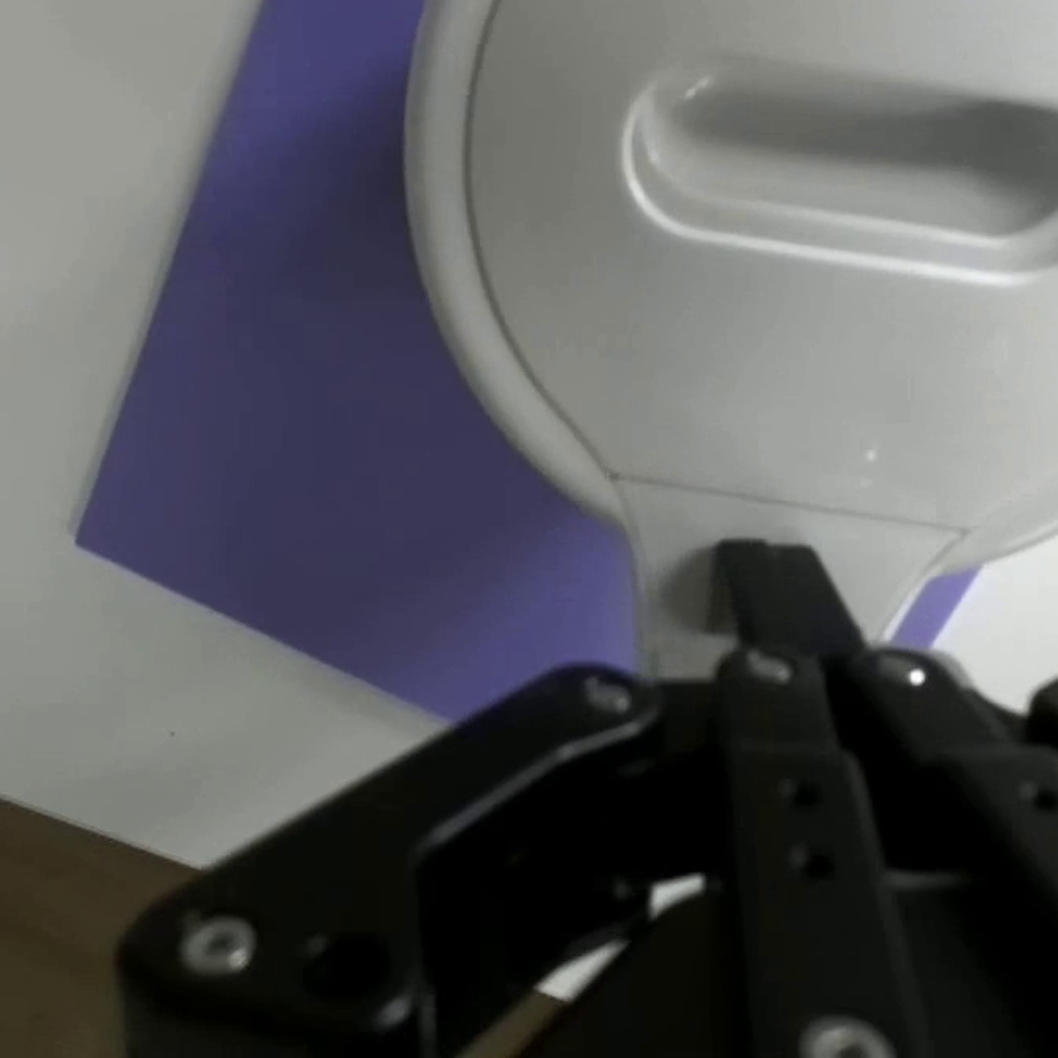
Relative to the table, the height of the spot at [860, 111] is 18.1 centimetres.
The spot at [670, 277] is 18.1 centimetres above the table.
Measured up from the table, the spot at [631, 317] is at 18.0 centimetres.
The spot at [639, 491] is 17.8 centimetres above the table.
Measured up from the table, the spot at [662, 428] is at 17.9 centimetres.
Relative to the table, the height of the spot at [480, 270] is 17.7 centimetres.
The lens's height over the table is 33.8 centimetres.
